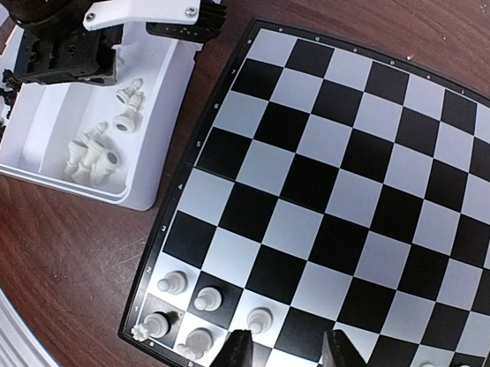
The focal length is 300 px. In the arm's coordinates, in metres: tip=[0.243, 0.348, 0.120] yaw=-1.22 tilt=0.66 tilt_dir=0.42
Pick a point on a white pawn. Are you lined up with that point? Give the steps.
White pawn: at (208, 301)
Where the gripper would land if lowered vertically: (295, 305)
Offset right in the image ≈ -0.055 m
Offset up in the image ≈ 0.003 m
Image right, in the arm's axes = (cos(yaw), sin(yaw)) = (cos(-1.22), sin(-1.22)) = (0.344, -0.939)
Image up, in the arm's axes = (-sin(yaw), cos(yaw)) = (0.939, 0.344)
Move = offset right × image right + offset up × image up = -0.055 × (0.344, -0.939) + 0.003 × (0.939, 0.344) = (-0.016, 0.053) m
New position = tip + move = (0.243, 0.348) + (-0.016, 0.053) = (0.227, 0.401) m
Distance to move = √((-0.016)² + 0.053²) = 0.055 m
Lined up (within 0.02 m)? 0.055 ≥ 0.02, so no
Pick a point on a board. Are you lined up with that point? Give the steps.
Board: at (351, 195)
Where the gripper would land if lowered vertically: (295, 305)
Offset right in the image ≈ 0.038 m
Offset up in the image ≈ 0.071 m
Image right, in the arm's axes = (cos(yaw), sin(yaw)) = (cos(-1.22), sin(-1.22)) = (0.344, -0.939)
Image up, in the arm's axes = (-sin(yaw), cos(yaw)) = (0.939, 0.344)
Move = offset right × image right + offset up × image up = 0.038 × (0.344, -0.939) + 0.071 × (0.939, 0.344) = (0.080, -0.011) m
New position = tip + move = (0.243, 0.348) + (0.080, -0.011) = (0.323, 0.337) m
Distance to move = √(0.080² + (-0.011)²) = 0.081 m
Lined up (within 0.02 m)? 0.081 ≥ 0.02, so no
